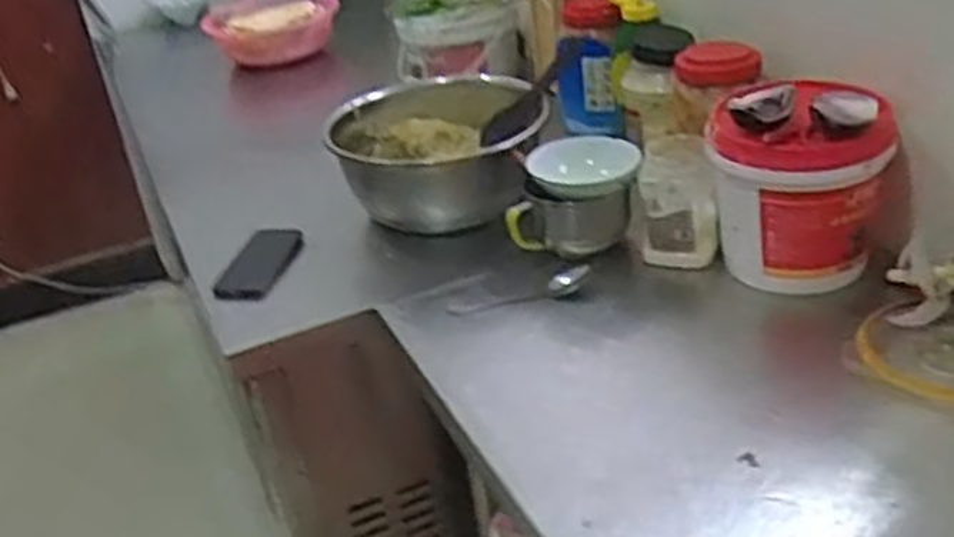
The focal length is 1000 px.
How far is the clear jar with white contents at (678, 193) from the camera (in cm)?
127.6
